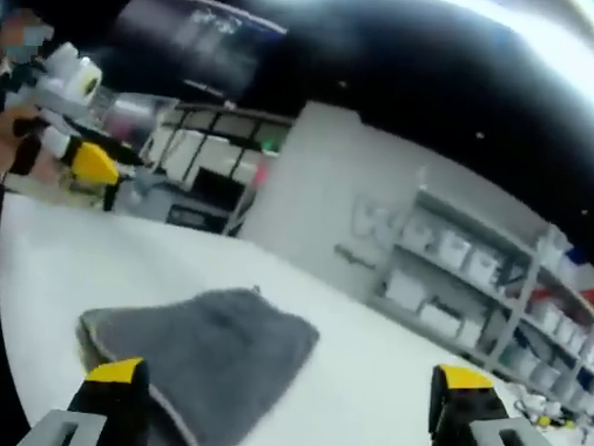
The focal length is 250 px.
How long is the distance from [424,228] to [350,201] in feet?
3.438

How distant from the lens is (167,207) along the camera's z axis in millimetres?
2263

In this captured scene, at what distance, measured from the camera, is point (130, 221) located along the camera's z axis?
0.630 m

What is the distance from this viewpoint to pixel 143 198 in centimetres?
229.5

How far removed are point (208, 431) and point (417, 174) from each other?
336.4 centimetres

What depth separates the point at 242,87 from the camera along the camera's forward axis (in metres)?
0.665

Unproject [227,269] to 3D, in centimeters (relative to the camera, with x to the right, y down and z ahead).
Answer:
(-19.2, 12.6, 65.8)

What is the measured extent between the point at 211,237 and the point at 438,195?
7.121ft

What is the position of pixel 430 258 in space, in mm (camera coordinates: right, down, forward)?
(1246, 299, 2070)

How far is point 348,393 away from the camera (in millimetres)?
303

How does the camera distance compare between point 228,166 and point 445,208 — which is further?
point 228,166

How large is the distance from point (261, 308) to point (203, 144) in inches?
191.50

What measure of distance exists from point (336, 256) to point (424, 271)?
1.124 m

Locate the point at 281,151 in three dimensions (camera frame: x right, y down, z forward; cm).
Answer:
(-21.5, -101.7, 344.9)

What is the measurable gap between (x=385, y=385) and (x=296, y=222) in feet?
9.505

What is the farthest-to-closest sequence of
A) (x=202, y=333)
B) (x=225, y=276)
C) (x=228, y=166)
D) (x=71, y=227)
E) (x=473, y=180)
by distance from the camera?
(x=228, y=166) → (x=473, y=180) → (x=225, y=276) → (x=71, y=227) → (x=202, y=333)

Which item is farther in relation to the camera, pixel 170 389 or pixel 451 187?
pixel 451 187

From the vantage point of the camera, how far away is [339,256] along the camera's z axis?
3.051m

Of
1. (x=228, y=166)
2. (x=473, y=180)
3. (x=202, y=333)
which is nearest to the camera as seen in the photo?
(x=202, y=333)

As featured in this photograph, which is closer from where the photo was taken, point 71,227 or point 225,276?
point 71,227

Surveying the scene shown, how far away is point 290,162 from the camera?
3391 millimetres

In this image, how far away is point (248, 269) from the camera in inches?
30.26

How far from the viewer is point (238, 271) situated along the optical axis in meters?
0.695
